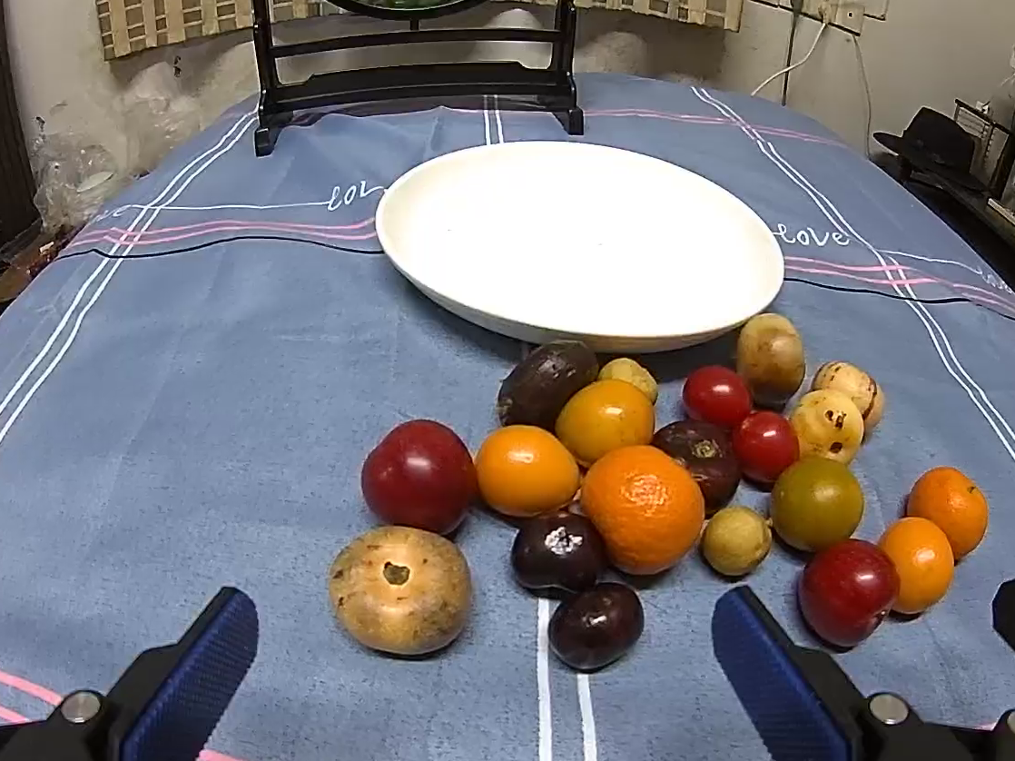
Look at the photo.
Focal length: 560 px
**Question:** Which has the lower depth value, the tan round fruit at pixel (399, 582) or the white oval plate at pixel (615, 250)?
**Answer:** The tan round fruit

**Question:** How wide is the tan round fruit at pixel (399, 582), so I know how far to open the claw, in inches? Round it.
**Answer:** Approx. 2 in

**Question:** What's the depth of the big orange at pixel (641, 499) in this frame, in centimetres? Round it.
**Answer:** Approx. 17 cm

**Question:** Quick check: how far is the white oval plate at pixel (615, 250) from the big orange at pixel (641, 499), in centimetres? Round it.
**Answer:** Approx. 22 cm

